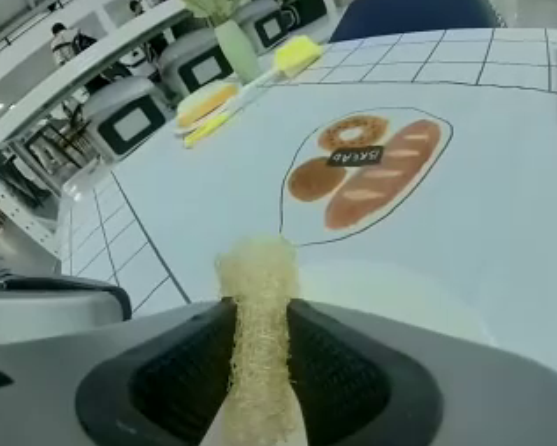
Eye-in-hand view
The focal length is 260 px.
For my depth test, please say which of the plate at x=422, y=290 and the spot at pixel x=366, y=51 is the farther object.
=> the spot at pixel x=366, y=51
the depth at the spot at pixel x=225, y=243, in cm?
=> about 21.9 centimetres
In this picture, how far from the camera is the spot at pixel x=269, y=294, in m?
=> about 0.111 metres
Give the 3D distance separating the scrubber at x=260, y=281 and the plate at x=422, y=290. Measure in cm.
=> about 8.1 centimetres
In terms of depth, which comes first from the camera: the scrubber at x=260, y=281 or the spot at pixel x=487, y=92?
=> the scrubber at x=260, y=281
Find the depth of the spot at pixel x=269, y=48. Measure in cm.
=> about 112.6 centimetres
